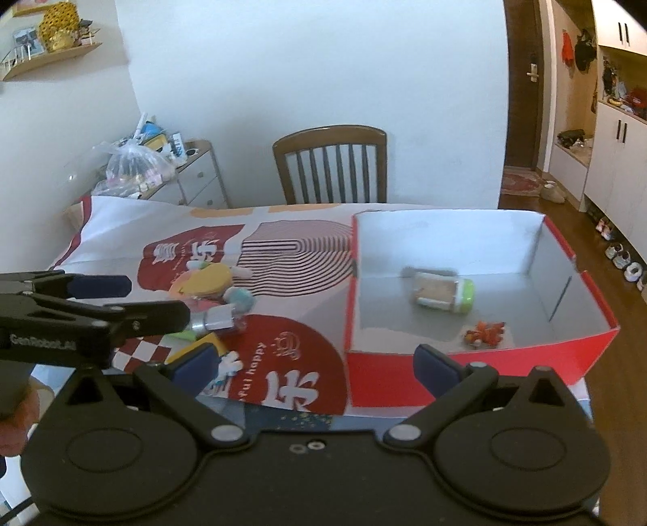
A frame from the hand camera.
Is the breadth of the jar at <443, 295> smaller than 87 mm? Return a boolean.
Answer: true
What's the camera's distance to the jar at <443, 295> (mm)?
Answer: 345 mm.
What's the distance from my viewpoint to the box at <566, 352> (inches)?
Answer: Maybe 7.7 in.
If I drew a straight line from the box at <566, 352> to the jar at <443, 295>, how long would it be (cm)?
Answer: I'd say 17.2 cm.
